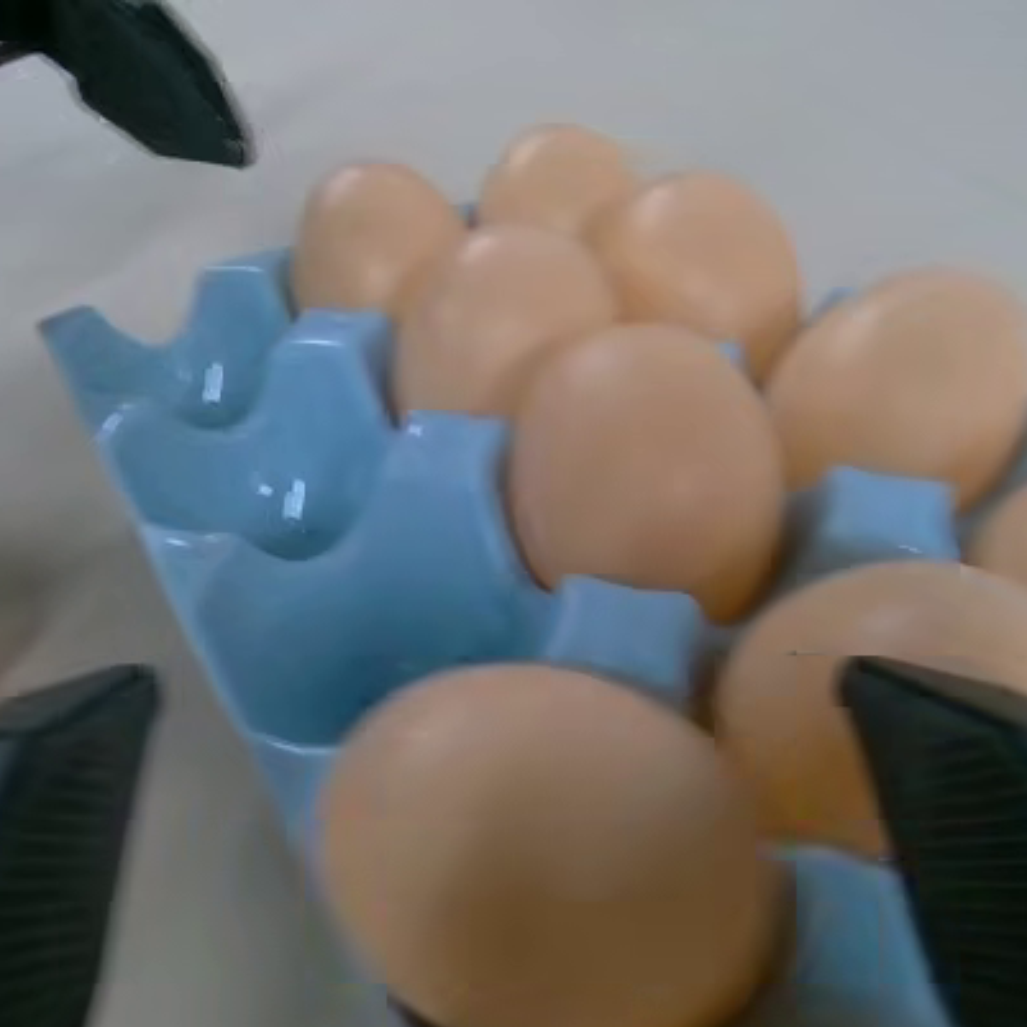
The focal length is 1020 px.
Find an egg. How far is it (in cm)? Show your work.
Position in the image: (551, 882)
Edge pixels: (368, 960), (725, 776)
Apparent size = √((725 - 368)² + (960 - 776)²) = 402 px
Actual size ≈ 4.2 cm
Distance from the camera = focal length · actual size / apparent size = 1020 · 4.2 / 402 = 10.7 cm
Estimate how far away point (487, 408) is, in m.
0.168
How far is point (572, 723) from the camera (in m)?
0.107
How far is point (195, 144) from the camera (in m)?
0.201
